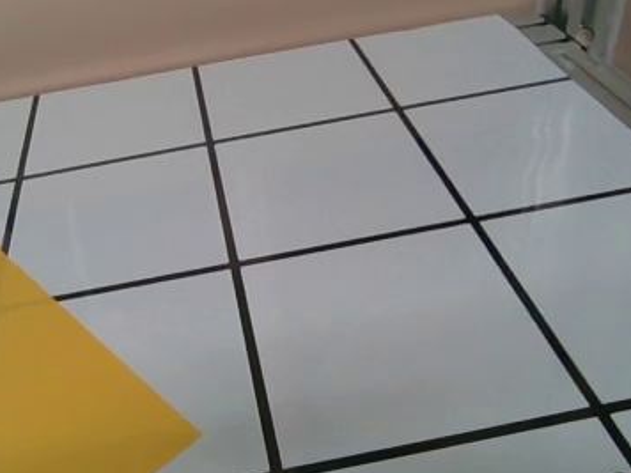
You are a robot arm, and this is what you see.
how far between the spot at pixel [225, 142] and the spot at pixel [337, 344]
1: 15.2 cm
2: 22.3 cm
1

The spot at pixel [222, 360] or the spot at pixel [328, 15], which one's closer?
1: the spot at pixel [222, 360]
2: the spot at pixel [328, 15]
1

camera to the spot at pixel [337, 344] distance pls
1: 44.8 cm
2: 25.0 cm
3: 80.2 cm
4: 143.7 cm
2

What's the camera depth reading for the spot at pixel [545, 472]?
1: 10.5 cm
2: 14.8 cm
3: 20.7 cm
3

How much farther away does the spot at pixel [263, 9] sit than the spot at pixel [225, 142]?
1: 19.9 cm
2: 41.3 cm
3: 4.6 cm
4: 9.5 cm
4

